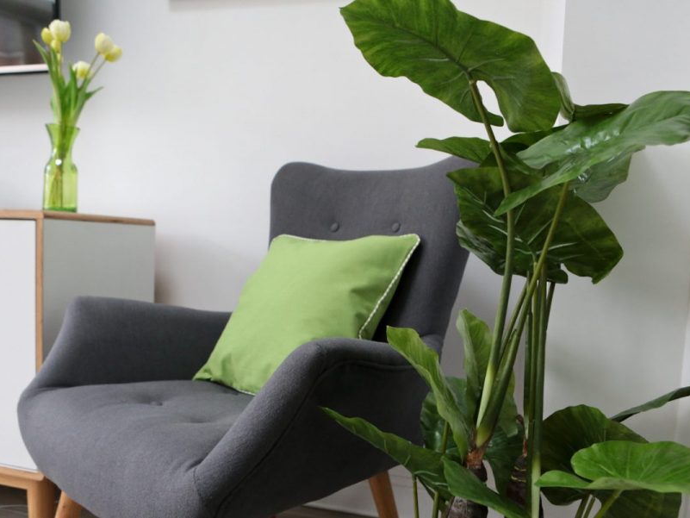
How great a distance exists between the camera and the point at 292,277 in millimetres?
1419

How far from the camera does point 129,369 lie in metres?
1.42

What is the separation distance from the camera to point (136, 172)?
214 centimetres

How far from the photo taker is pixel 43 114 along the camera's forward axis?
7.40 feet

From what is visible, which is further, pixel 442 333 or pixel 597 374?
pixel 442 333

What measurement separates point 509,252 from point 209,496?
1.66 ft

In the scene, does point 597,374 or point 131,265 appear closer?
point 597,374

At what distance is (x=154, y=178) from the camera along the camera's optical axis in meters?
2.12

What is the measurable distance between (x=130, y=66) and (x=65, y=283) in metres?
0.85

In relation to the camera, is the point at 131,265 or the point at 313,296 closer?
the point at 313,296

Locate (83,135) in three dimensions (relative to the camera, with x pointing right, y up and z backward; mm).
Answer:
(-884, 416, -2193)

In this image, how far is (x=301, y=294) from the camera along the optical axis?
1367mm

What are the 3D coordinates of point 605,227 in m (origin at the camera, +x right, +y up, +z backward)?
(0.32, 0.04, -0.78)

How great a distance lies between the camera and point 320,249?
1461 millimetres

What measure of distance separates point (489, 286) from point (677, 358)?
717 mm

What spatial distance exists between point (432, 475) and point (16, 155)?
2100 millimetres

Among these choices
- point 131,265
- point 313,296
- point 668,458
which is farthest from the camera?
point 131,265

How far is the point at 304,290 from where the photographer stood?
1.37 meters

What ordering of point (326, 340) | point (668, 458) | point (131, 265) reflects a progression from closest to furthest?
1. point (668, 458)
2. point (326, 340)
3. point (131, 265)

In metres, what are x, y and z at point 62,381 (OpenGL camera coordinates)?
(-0.57, -0.25, -1.31)

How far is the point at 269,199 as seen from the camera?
6.50 ft

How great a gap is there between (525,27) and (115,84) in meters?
1.32

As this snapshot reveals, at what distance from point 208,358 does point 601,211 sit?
95 cm
